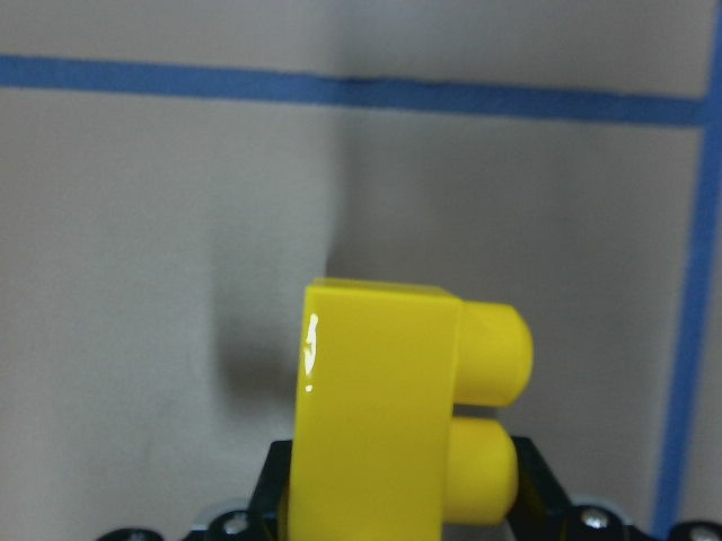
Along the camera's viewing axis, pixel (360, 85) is 16.9 cm out.
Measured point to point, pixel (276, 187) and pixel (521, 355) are 9.0 cm apart.
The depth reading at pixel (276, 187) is 16.7 cm.
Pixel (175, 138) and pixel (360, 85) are 6.1 cm apart.
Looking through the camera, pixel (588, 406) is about 17.3 cm away.
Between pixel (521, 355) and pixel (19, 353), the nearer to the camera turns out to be pixel (521, 355).
